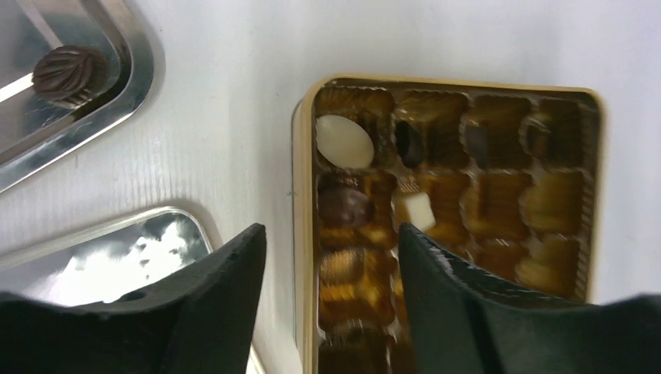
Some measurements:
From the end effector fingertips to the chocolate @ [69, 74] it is 15.4 cm.
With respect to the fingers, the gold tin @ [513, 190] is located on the right.
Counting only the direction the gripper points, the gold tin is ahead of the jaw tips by 4.6 cm.
